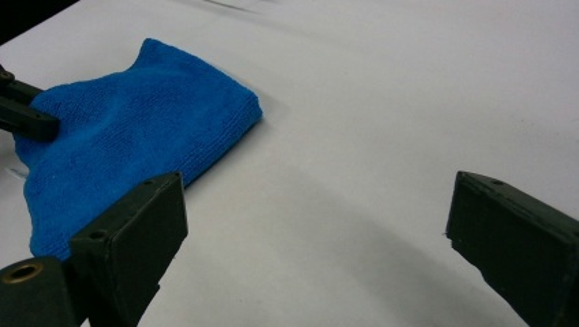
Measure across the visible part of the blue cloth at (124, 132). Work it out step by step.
Physical span: about 15.5 cm
Opposite edges: (24, 193), (222, 73)
Span in the image = sqrt((222 - 24)^2 + (193 - 73)^2) = 232 px
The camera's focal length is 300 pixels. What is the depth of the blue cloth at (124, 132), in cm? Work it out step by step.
Distance from the camera = focal length * physical span / span in the image = 300 * 15.5 / 232 = 20.0 cm
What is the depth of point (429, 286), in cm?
12.3
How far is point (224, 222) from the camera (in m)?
0.165
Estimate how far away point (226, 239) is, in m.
0.159
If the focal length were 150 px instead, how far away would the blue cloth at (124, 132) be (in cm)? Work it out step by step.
Distance from the camera = focal length * physical span / span in the image = 150 * 15.5 / 232 = 10.0 cm
